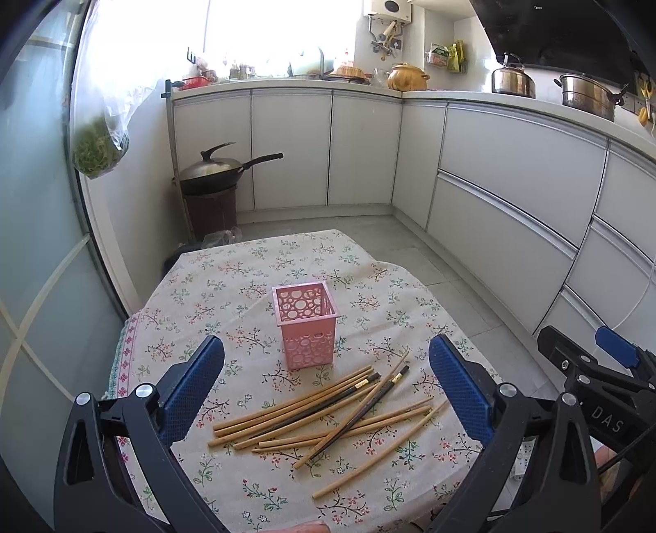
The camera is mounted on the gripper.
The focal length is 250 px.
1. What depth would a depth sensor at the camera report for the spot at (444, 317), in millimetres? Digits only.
445
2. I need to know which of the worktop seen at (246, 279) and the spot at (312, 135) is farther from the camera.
spot at (312, 135)
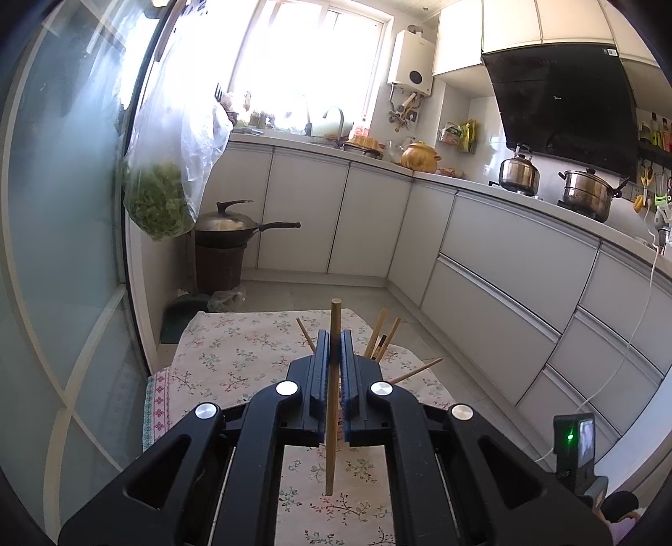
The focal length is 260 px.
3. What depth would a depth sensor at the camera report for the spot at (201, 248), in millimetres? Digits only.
978
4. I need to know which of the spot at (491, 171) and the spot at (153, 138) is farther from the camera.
spot at (491, 171)
